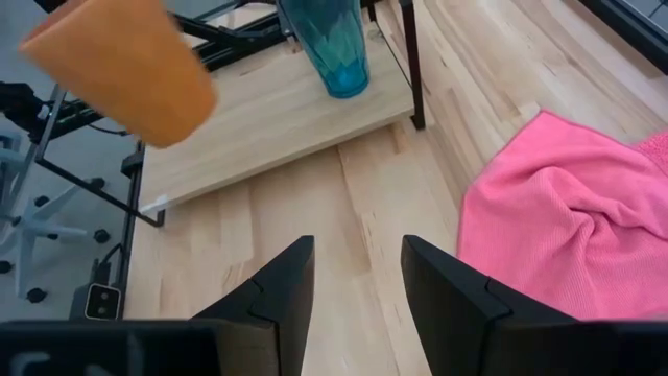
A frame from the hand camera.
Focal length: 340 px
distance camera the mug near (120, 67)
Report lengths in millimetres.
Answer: 199
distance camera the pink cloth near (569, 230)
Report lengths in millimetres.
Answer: 302
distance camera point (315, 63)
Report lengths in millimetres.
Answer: 413
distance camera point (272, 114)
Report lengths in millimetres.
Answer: 481
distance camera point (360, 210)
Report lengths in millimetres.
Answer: 415
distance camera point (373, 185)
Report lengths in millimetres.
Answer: 428
